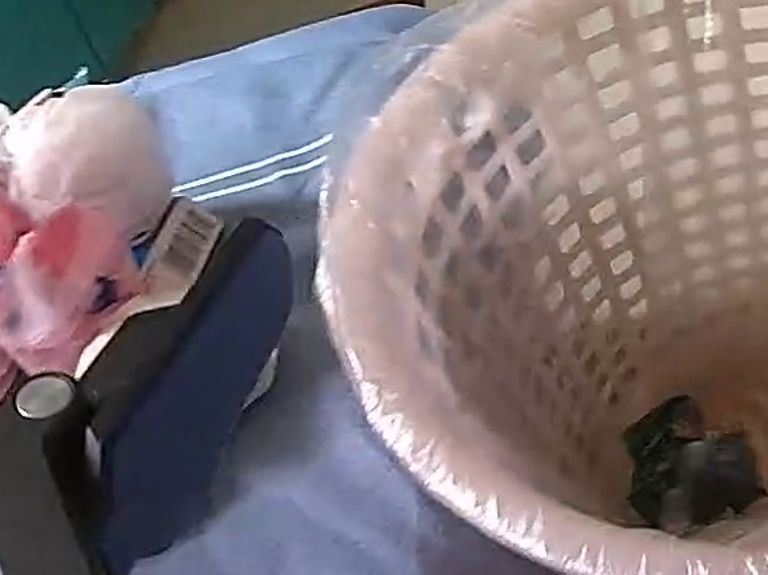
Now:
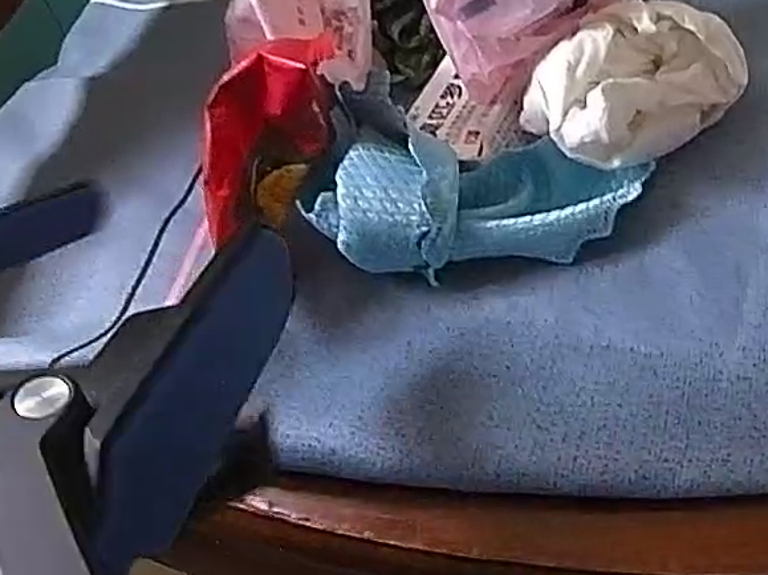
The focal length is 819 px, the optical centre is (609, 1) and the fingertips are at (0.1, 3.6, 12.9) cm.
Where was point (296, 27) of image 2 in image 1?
out of view
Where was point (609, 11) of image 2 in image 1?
[140, 301]
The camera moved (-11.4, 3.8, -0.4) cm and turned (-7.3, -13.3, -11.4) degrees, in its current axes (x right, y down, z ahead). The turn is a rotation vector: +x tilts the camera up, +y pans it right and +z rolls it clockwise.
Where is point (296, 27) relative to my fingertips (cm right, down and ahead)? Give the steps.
In image 1: out of view, so can't triangulate
Depth ≈ 30.0 cm
Right of the camera ≈ -12.1 cm
Down from the camera ≈ 1.0 cm
From the fingertips = (right, down, depth) − fingertips = (-12.1, 1.0, 30.0) − (0.1, 3.6, 12.9) = (-12.2, -2.6, 17.1) cm
Is that point where the fingertips would close? no
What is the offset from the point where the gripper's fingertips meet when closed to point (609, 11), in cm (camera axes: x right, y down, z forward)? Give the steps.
In image 1: (140, 301)
Lens distortion: too large to triangulate
Depth ≈ 25.5 cm
Right of the camera = (x − centre x) × depth / focal length = (609 − 609) × 25.5 / 819 = 0.0 cm
Down from the camera = (y − centre y) × depth / focal length = (11 − 1) × 25.5 / 819 = 0.3 cm
From the fingertips = (right, down, depth) − fingertips = (0.0, 0.3, 25.5) − (0.1, 3.6, 12.9) = (-0.1, -3.3, 12.6) cm
Is that point where the fingertips would close? no
